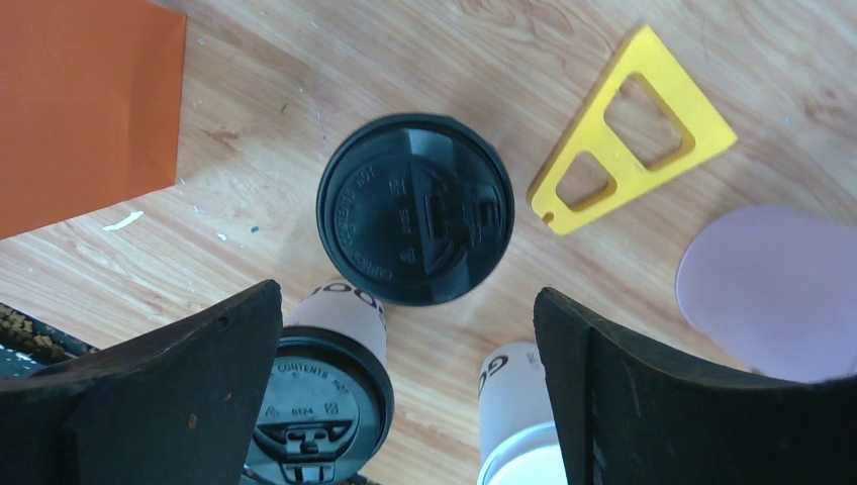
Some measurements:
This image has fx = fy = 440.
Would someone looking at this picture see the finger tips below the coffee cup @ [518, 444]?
no
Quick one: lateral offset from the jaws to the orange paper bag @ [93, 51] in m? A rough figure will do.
0.15 left
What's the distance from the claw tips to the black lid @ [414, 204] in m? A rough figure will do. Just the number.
0.05
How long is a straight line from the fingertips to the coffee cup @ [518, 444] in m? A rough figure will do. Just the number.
0.13
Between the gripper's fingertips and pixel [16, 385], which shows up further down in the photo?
pixel [16, 385]
